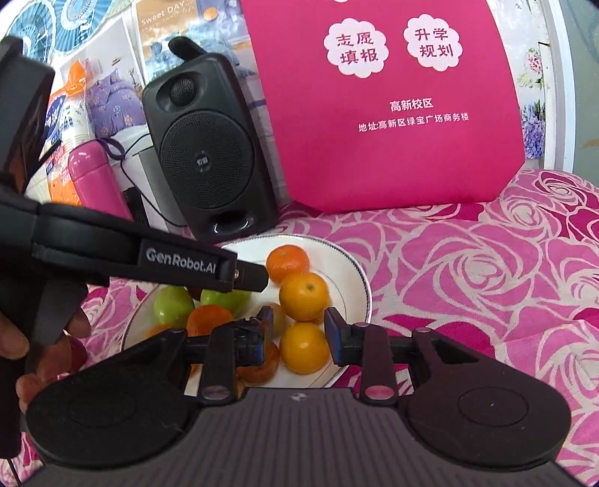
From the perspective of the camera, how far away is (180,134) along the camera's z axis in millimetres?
278

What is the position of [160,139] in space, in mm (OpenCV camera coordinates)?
(-164, -121, 284)

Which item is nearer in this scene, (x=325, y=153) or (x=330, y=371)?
(x=330, y=371)

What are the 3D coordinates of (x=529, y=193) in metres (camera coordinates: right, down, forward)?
(0.300, -0.065, 0.268)

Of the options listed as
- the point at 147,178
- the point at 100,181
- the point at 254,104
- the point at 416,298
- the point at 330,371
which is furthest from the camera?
the point at 254,104

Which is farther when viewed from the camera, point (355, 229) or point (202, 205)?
point (202, 205)

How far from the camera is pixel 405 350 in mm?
86

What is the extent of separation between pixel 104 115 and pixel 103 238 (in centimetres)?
48.7

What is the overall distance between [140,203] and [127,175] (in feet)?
0.155

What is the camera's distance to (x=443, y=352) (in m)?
0.077

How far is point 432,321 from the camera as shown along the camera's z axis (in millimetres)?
172

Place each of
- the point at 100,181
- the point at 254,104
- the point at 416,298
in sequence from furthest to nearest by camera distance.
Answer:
the point at 254,104 > the point at 100,181 > the point at 416,298

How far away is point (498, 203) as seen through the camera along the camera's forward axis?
0.856ft

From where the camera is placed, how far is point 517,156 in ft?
0.790

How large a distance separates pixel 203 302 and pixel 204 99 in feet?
0.691

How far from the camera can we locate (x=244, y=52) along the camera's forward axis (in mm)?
334

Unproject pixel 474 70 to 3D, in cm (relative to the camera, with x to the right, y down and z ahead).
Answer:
(19.5, -19.2, 21.9)

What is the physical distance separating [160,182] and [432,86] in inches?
15.03

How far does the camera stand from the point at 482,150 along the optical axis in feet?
0.825

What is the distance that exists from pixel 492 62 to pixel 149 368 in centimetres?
38.2

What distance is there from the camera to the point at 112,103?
36.5 cm

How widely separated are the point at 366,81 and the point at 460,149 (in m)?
0.126

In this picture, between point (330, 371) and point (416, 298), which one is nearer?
point (330, 371)
